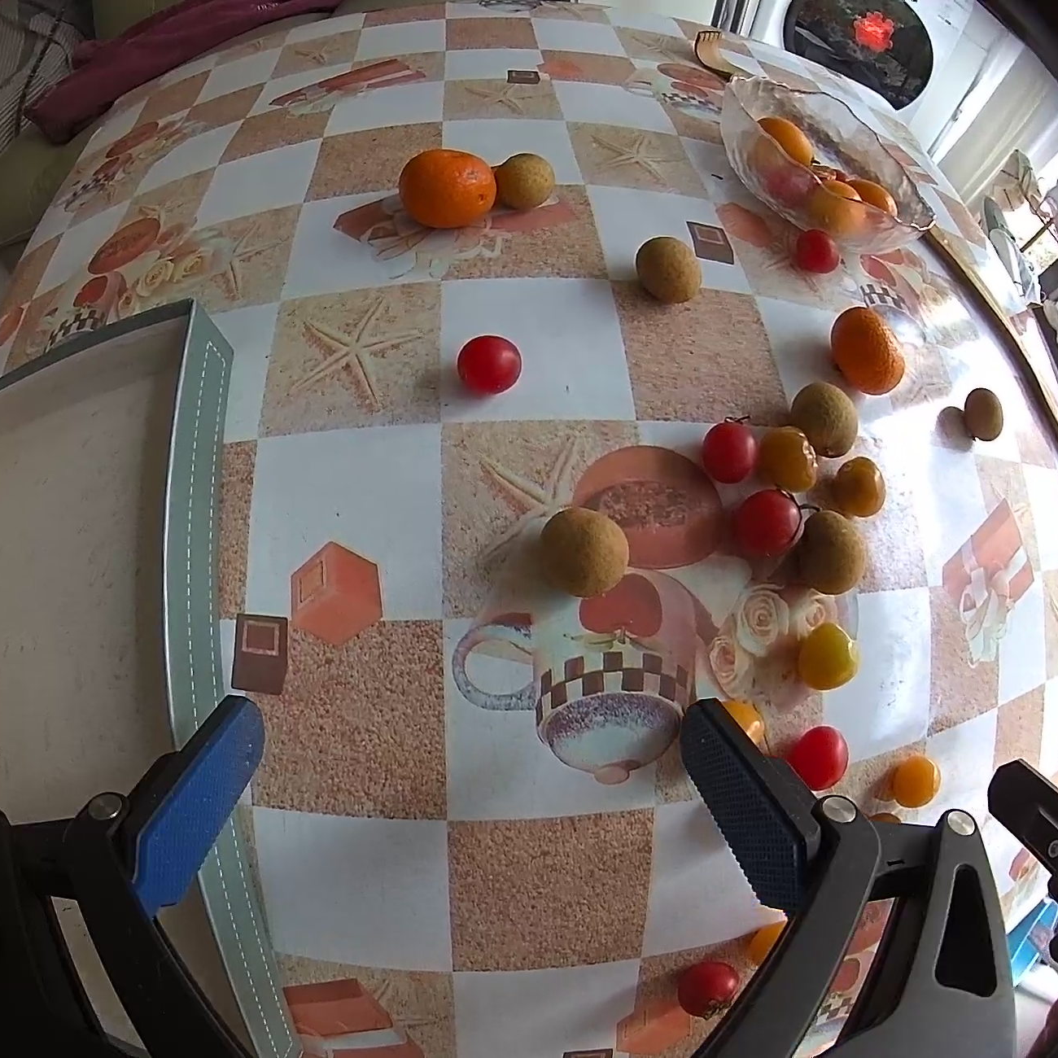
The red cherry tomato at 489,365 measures 2cm across.
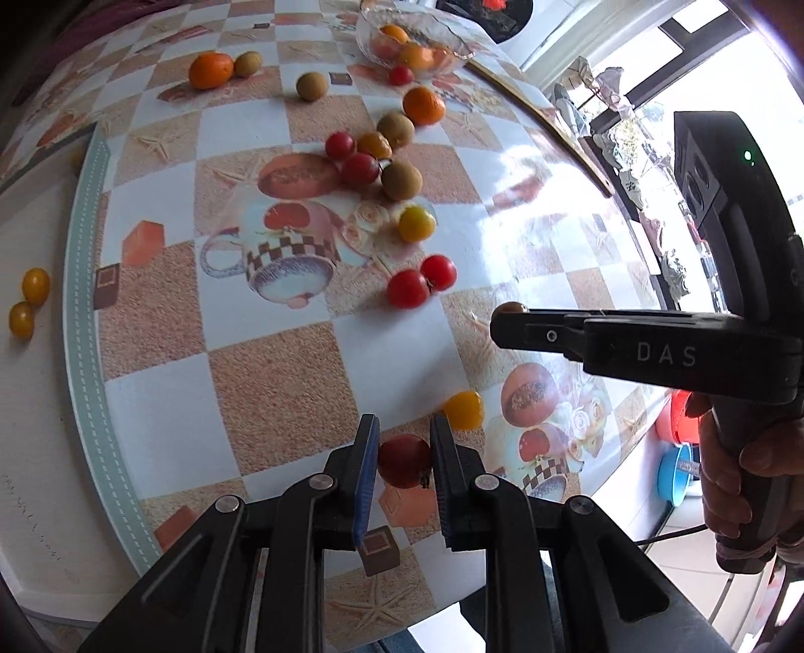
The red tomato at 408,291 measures 2cm across.
